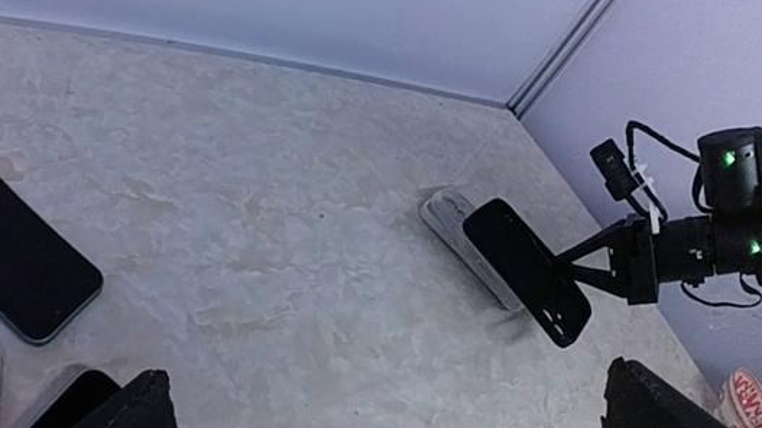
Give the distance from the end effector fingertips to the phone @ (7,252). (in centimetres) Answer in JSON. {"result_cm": 28}
